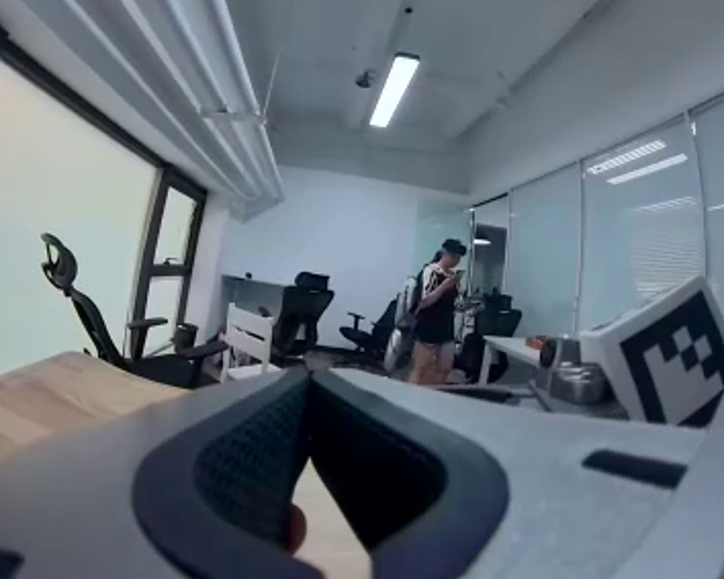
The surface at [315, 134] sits 13.3 ft from the camera.
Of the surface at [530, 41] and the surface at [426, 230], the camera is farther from the surface at [426, 230].
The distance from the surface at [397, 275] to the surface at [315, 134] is 7.8 ft.
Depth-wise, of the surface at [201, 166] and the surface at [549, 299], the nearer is the surface at [201, 166].
